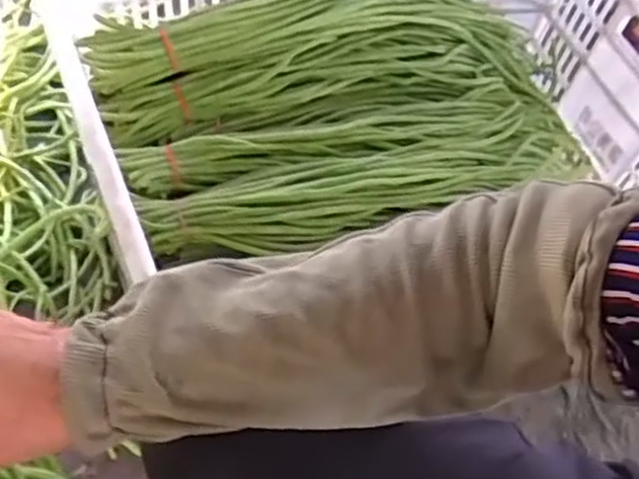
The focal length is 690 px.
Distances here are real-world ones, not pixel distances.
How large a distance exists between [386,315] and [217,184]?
372 millimetres

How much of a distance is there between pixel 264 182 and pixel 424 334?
1.125 feet

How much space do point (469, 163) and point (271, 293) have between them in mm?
440

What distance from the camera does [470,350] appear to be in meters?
0.352

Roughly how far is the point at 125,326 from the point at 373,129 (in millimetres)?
456

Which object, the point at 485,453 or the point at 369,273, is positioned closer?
the point at 369,273

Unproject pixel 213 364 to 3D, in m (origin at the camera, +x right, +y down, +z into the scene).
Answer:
(-0.046, 0.055, 0.296)

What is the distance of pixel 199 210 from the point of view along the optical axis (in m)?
0.622

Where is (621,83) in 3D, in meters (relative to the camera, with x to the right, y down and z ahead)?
(0.347, -0.179, 0.801)

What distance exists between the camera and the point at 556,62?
89.3 centimetres

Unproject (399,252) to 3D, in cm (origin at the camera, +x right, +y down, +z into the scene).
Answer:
(3.7, 0.6, 32.4)

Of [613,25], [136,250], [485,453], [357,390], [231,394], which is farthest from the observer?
[613,25]

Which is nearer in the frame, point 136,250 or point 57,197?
point 136,250

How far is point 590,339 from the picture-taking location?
0.982 ft

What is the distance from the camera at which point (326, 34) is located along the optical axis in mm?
712

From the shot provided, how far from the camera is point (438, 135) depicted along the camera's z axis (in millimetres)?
708

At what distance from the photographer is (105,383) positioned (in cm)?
27.9

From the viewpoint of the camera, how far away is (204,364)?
0.295 meters

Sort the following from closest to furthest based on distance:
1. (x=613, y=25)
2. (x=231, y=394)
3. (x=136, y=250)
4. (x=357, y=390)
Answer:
(x=231, y=394) → (x=357, y=390) → (x=136, y=250) → (x=613, y=25)

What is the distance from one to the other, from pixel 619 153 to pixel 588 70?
10.7 cm

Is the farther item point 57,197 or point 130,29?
point 57,197

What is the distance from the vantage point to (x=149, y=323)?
11.38 inches

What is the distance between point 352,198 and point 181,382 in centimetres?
37.7
